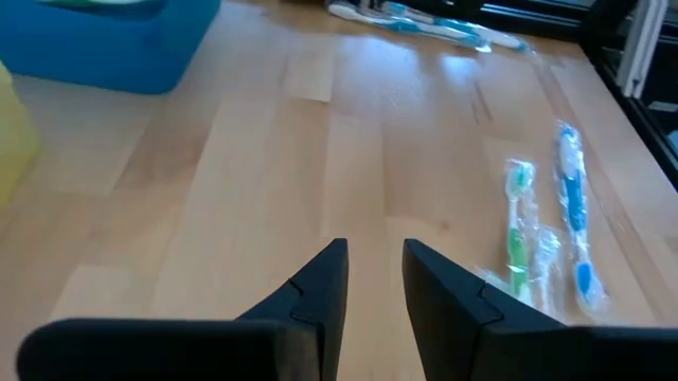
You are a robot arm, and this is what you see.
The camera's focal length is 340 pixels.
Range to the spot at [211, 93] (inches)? The depth is 11.6 in.
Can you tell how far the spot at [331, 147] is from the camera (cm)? Looks like 28.0 cm.
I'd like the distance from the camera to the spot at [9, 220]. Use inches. The camera is 8.1 in from the spot at [9, 220].
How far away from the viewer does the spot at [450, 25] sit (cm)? The spot at [450, 25] sits about 41.7 cm away.
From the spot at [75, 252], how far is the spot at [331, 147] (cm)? Best guess: 18.3 cm.
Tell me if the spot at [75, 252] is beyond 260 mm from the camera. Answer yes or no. No.
